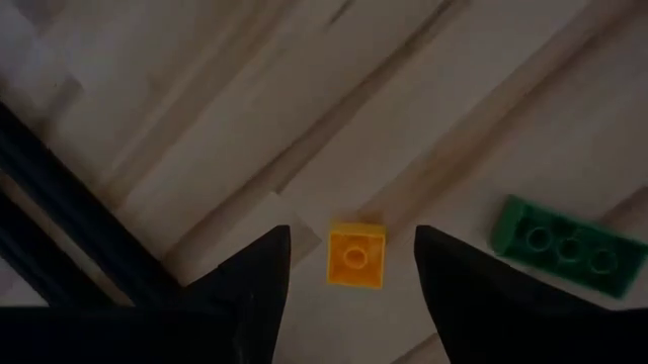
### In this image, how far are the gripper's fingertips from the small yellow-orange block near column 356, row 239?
0.078 m

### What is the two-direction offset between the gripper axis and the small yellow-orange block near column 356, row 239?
0.007 m to the right, 0.037 m down

